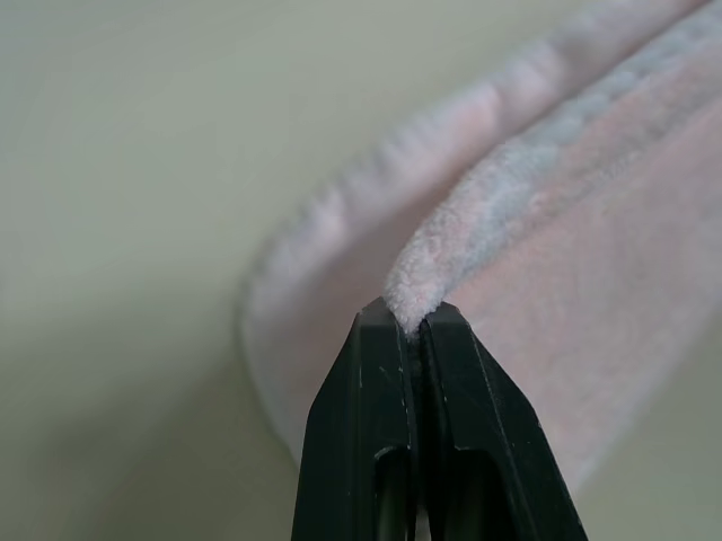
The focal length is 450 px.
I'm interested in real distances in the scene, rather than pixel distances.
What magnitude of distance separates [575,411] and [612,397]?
0.013 metres

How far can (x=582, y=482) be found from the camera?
0.126 meters

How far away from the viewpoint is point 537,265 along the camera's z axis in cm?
13.1

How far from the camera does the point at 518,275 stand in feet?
0.422

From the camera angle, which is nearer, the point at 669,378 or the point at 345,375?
the point at 345,375

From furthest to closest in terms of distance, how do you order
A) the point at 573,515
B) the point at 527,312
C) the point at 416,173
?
the point at 416,173 > the point at 527,312 > the point at 573,515

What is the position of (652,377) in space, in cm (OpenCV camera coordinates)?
(9.0, 3.2, 13.6)

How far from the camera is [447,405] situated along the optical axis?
6.4cm

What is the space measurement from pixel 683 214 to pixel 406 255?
120 millimetres

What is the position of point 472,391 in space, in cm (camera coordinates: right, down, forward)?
(1.6, 1.8, 6.6)

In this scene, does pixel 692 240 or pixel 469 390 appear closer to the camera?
pixel 469 390

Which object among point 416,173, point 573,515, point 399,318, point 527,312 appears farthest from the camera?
point 416,173

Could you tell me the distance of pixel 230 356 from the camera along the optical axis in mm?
152

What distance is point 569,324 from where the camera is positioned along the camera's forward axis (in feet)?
0.442

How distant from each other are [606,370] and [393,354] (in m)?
0.095

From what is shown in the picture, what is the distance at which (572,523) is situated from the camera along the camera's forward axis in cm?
5.3

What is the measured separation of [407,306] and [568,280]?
0.077m

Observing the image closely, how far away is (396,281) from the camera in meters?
0.089

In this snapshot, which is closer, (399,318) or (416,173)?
(399,318)

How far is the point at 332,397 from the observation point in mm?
66

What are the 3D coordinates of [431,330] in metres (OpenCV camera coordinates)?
(0.012, 0.010, 0.075)

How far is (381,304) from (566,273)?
7.8 cm

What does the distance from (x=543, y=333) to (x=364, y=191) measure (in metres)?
0.087
